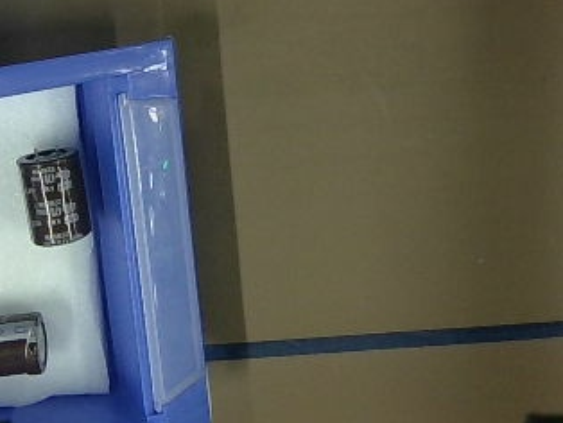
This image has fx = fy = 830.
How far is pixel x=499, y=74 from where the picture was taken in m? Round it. 0.45 m
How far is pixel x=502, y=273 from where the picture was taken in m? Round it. 0.49 m
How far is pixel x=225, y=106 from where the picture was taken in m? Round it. 0.44 m
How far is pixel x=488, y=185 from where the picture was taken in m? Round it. 0.47 m
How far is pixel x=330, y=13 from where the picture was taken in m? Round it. 0.43 m
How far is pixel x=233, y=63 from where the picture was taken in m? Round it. 0.43 m
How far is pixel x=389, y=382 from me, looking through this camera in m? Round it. 0.50 m
